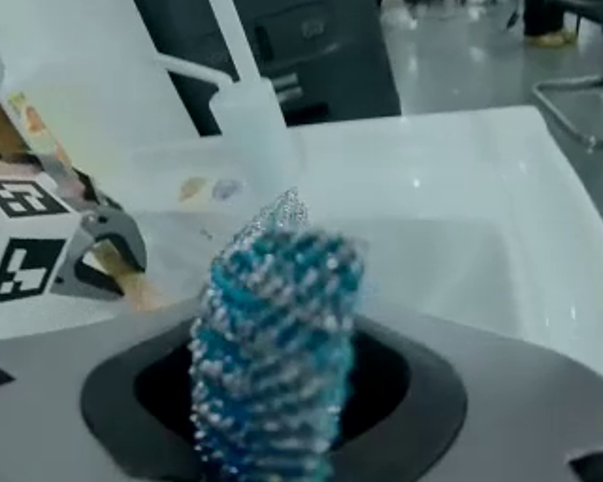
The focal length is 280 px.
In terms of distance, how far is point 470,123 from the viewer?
0.767 feet

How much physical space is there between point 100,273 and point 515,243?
14.77 inches

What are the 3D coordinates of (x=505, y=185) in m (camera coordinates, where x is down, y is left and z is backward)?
(-0.034, -0.158, -0.194)

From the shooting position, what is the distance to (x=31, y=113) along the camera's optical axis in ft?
0.845

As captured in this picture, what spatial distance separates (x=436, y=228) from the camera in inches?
8.09

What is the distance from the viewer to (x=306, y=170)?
26.8 centimetres

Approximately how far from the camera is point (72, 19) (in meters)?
0.302

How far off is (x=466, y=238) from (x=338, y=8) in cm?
57.3

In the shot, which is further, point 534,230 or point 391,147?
point 391,147

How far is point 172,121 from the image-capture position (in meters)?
0.575

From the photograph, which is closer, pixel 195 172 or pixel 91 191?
pixel 91 191

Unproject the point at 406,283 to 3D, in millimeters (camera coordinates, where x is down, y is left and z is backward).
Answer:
(31, -72, -201)

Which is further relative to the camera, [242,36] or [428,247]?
[428,247]

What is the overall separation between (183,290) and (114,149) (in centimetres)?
24.7

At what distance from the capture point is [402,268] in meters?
0.206

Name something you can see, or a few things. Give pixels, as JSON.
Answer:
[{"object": "scrubber", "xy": [279, 337]}]

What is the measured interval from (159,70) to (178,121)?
129mm

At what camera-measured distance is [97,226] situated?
22.6 cm
